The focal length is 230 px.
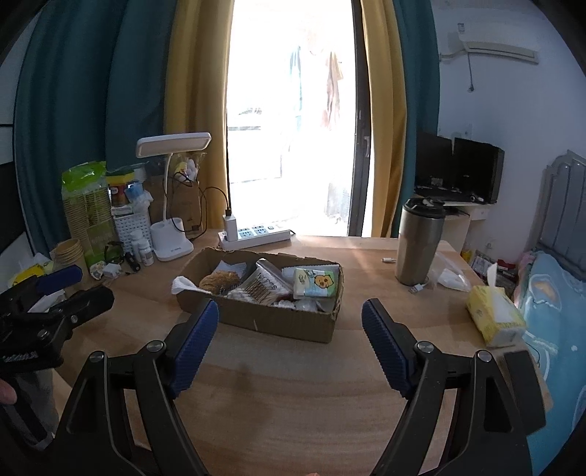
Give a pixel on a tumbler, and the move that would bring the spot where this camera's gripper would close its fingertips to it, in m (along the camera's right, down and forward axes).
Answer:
(419, 246), offset (0.238, -0.025, 0.236)

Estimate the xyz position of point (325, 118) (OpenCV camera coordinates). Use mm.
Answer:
(279, -924, 1537)

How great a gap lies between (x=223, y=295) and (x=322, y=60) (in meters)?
1.803

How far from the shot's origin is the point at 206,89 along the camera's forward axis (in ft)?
1.867

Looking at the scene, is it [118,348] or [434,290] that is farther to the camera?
[434,290]

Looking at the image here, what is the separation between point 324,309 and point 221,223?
539 mm

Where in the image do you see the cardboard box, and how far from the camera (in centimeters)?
(278, 324), 29.6 centimeters

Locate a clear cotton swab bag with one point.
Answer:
[262,287]

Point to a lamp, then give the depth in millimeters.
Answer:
(173, 240), 536 millimeters

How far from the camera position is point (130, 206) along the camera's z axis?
475 mm

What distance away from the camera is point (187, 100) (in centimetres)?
57.6

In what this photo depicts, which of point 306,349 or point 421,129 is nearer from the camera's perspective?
point 306,349

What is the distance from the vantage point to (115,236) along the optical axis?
472 mm

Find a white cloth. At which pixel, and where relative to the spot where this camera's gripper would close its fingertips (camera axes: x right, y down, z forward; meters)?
(183, 285), offset (-0.158, 0.031, 0.174)

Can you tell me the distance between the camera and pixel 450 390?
7.50 inches

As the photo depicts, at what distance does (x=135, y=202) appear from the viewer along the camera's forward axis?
1.554 ft

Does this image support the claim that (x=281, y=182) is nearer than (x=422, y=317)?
No

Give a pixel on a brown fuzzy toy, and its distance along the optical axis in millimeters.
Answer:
[219, 282], 360 millimeters

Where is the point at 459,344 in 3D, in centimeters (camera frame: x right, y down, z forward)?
(27.2, 16.8, 25.5)

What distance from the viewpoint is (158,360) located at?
0.065 meters

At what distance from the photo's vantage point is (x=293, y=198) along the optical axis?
1.656 m

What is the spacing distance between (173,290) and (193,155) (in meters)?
0.468

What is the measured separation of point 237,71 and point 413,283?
64.34 inches
